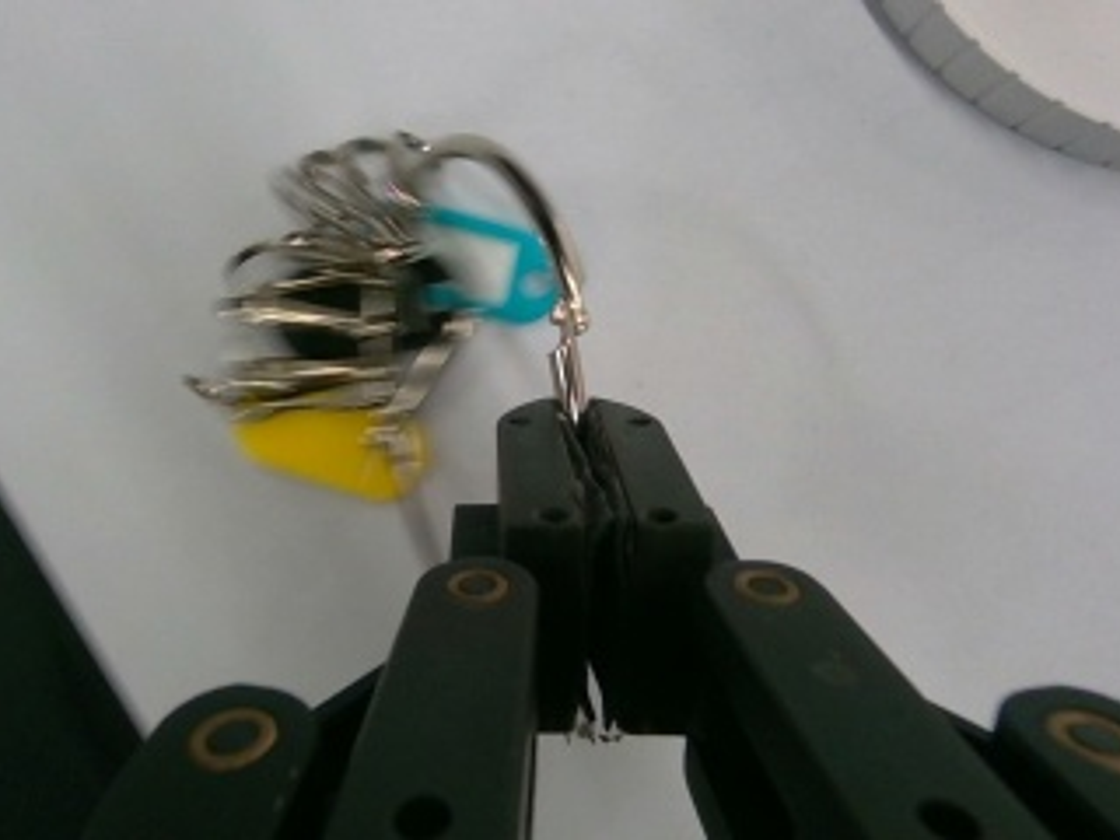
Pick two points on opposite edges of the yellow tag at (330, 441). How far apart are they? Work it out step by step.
True size ≈ 1.8 cm
Edges: (320, 482), (339, 411)
Size in pixels = √((339 - 320)² + (482 - 411)²) = 73 px
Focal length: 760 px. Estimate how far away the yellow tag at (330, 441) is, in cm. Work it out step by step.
Distance = focal length · true size / size in pixels = 760 · 1.8 / 73 = 18.7 cm
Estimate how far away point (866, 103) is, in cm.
16.7
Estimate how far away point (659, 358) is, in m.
0.177
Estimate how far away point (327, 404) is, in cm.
18.1
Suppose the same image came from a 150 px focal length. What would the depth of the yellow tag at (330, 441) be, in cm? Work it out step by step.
Distance = focal length · true size / size in pixels = 150 · 1.8 / 73 = 3.7 cm
